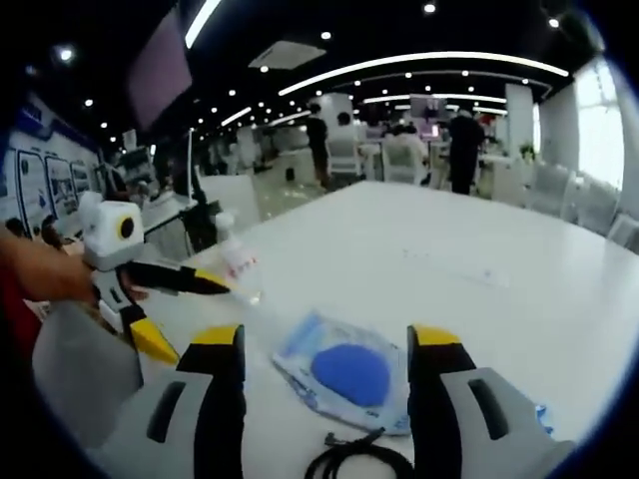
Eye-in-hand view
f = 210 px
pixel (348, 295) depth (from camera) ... 37.6 cm
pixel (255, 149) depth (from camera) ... 477.5 cm
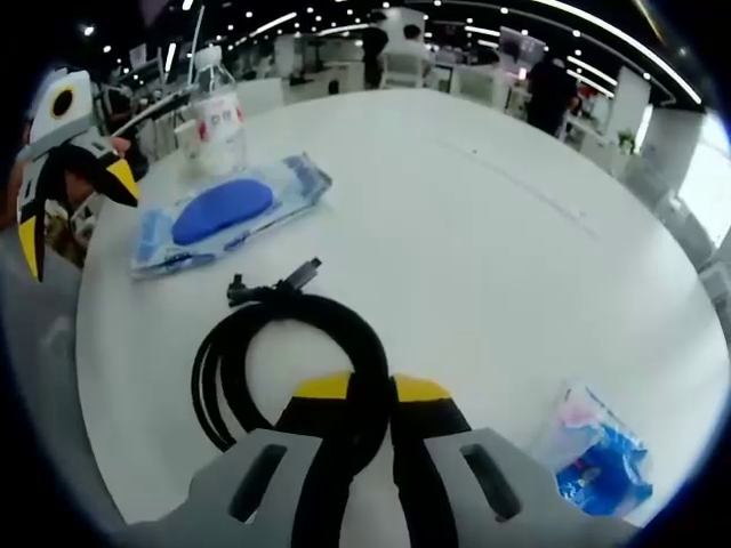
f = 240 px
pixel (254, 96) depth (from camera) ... 140.4 cm
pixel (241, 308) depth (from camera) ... 13.6 cm
